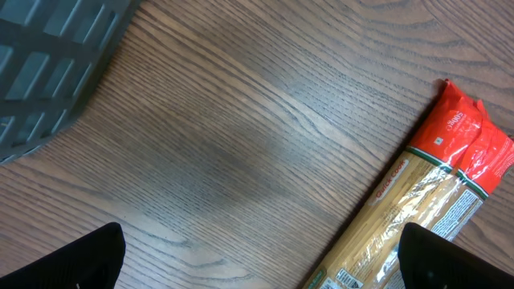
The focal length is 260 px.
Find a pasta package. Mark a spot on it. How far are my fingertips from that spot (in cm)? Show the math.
Where the fingertips would meet: at (255, 237), depth ≈ 9.5 cm
Pasta package: at (445, 173), depth ≈ 21.8 cm
Ahead = object depth − fingertip depth = 21.8 − 9.5 = 12.3 cm
Right of the fingertips ≈ 15.8 cm
Down from the fingertips ≈ -1.0 cm
Total distance = √(ahead² + right² + down²) = √(12.3² + 15.8² + (-1.0)²) = 20.0 cm
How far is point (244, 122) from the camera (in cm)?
23.0
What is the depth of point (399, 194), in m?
0.22
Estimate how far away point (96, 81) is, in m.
0.21
